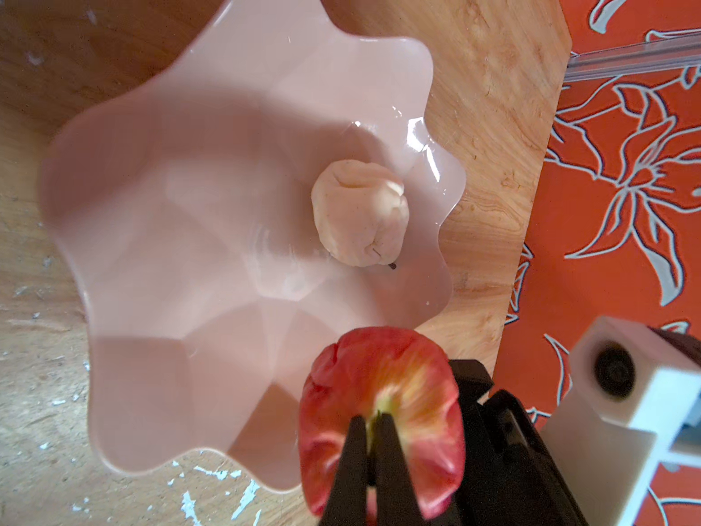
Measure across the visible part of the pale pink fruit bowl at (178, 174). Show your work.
Actual size ≈ 23.8 cm
Opposite edges: (77, 283), (456, 202)
Size in pixels = sqrt((456 - 77)^2 + (283 - 202)^2) = 388 px
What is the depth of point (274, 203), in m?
0.198
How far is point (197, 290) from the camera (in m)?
0.164
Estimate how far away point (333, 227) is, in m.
0.179
